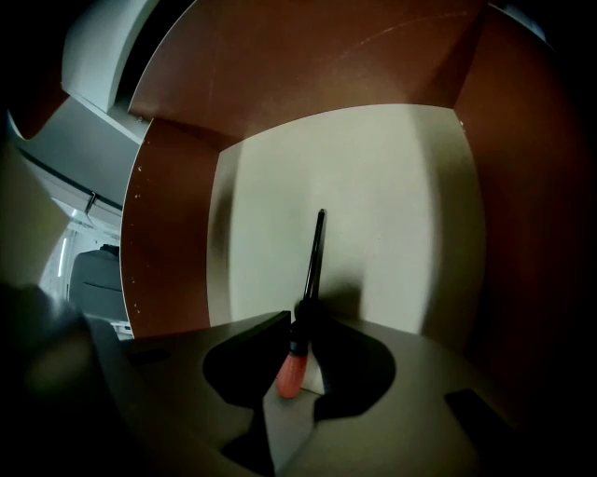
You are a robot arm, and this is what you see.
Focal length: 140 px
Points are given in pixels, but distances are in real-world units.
> How far from the spot at pixel (300,169) is the spot at pixel (315,366)? A rough figure will do.
~17 centimeters.
> Where along the depth axis is the spot at pixel (315,366), counting from the camera? A rough figure will do.
~10 centimeters.
> Camera-to-spot at pixel (272,258) range? A rough figure will do.
~12 centimeters.
> Depth reading at the spot at pixel (361,138)? A rough figure will do.
~10 centimeters.
> Who's closer to the camera, the spot at pixel (267,238) or the spot at pixel (373,209)?
The spot at pixel (373,209).
